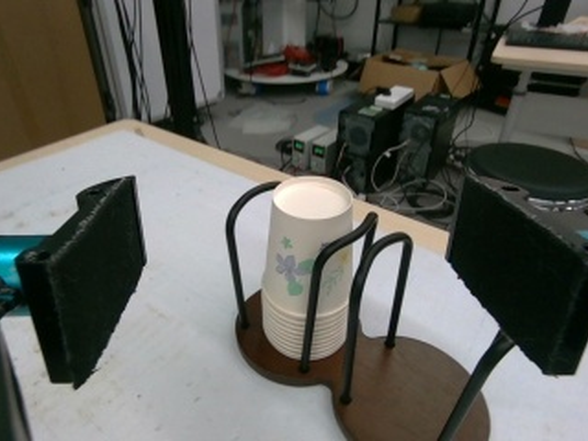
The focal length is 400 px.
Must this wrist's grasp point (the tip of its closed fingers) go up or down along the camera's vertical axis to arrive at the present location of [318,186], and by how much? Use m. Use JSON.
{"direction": "up", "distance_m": 0.031}

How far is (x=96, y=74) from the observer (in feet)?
6.332

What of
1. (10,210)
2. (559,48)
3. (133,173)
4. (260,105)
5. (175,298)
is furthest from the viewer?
(260,105)

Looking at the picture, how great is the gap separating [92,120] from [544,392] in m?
2.128

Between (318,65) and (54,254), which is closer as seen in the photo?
(54,254)

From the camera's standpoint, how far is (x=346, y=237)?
0.241m

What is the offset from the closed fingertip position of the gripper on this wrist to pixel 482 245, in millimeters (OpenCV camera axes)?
(45, -3, -14)

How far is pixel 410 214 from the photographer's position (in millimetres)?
1649

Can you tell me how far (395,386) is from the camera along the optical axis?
294 mm

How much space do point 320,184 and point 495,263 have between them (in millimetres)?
180

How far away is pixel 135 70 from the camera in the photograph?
1.316m

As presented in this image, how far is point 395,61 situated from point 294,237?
2572 mm

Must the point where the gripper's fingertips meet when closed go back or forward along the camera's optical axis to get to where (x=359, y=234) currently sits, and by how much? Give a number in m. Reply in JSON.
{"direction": "forward", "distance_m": 0.133}

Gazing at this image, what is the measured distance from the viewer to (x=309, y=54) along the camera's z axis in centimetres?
316.8

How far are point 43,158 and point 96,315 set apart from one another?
658 mm

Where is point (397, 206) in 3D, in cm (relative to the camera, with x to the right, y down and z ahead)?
(42.5, -5.7, 168.7)

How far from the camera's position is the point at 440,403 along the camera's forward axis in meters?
0.284

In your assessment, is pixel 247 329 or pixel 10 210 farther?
pixel 10 210

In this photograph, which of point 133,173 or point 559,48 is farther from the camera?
point 559,48

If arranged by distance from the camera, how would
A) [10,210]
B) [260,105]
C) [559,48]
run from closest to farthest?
[10,210], [559,48], [260,105]

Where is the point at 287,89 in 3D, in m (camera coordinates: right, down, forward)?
(-0.056, -1.028, 3.128)

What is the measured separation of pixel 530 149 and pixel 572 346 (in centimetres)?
120.9

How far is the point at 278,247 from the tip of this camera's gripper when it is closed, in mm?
149

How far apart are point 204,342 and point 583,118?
5.267ft

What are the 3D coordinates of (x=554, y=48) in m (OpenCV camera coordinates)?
(0.907, -0.602, 1.464)

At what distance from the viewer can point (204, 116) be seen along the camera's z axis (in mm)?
2626

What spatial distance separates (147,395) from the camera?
0.292 m
